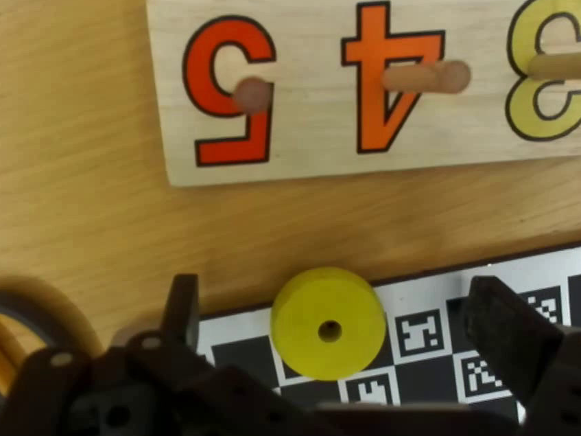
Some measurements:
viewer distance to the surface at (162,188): 155 millimeters
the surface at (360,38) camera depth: 142 millimeters
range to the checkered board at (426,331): 175 millimeters
